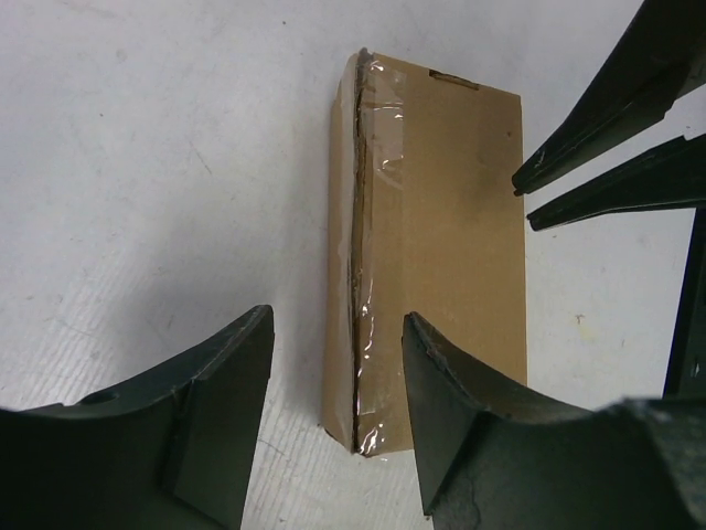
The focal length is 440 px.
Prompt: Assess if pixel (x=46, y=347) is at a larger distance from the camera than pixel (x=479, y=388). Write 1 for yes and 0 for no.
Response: 1

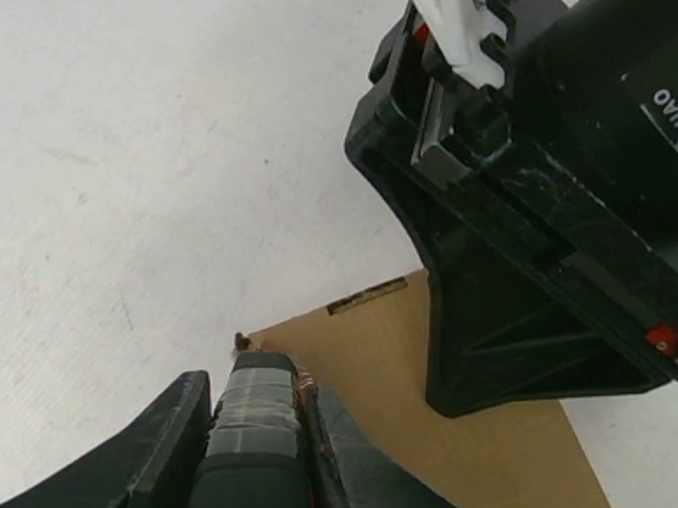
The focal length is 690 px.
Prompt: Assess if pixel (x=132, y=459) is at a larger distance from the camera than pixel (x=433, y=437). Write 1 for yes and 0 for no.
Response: 0

